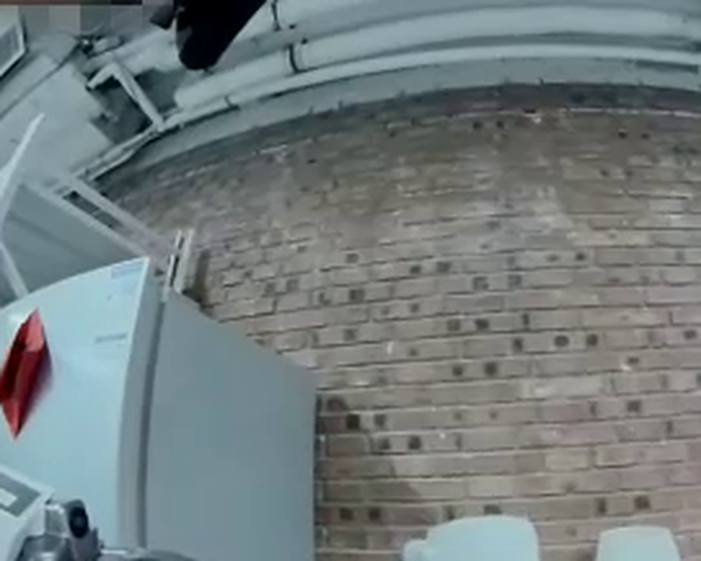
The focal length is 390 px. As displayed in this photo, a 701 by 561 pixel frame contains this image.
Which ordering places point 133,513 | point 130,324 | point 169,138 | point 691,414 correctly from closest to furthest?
point 133,513
point 130,324
point 691,414
point 169,138

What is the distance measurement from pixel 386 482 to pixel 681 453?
0.736 metres

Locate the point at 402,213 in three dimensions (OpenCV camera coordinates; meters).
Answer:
(0.147, -0.202, 1.207)

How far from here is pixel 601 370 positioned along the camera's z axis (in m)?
0.783

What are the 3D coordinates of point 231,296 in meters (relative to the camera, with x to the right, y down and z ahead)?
(-0.379, 0.040, 1.325)

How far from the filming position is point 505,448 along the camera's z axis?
79.3cm

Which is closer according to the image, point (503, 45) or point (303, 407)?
point (303, 407)

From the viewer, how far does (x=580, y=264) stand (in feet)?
3.038

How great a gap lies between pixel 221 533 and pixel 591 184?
1.231 m

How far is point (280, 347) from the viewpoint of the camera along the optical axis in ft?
3.811

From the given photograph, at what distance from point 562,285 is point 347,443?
694 mm

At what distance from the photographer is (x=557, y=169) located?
1088 mm

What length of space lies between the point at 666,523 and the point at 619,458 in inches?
7.80

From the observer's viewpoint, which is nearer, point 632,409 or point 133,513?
point 133,513

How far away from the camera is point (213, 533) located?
548 millimetres

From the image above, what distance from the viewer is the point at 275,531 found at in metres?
0.693

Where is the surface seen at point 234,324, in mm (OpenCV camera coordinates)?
(-361, 125, 1269)

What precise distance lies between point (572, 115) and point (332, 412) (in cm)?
119.2

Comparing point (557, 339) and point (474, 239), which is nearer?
point (557, 339)

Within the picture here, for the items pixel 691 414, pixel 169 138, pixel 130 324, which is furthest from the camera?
pixel 169 138

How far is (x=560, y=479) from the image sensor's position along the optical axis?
2.327ft

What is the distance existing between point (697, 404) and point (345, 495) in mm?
923

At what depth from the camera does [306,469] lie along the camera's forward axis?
854mm
